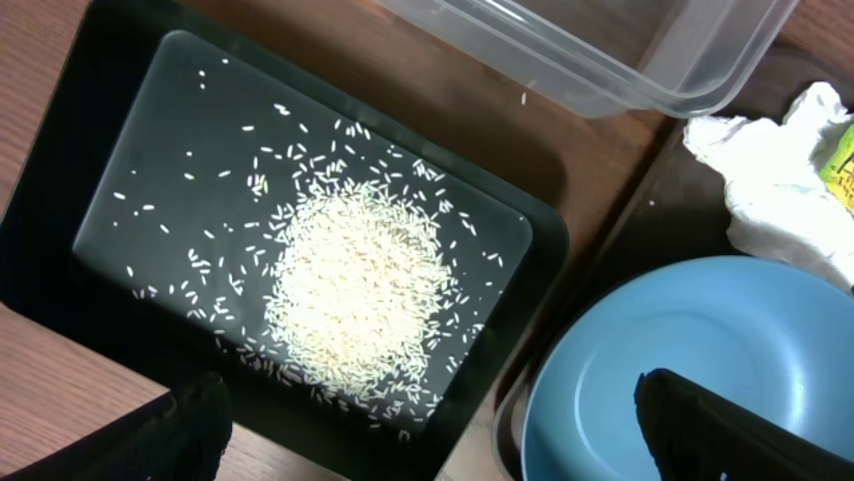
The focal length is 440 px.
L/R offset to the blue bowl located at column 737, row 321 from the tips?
7.3 in right
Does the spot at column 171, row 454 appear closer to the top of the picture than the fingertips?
no
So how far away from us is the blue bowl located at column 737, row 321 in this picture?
around 10.1 in
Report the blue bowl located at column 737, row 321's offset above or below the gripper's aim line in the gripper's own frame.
3.3 in down
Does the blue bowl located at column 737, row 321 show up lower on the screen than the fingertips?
no
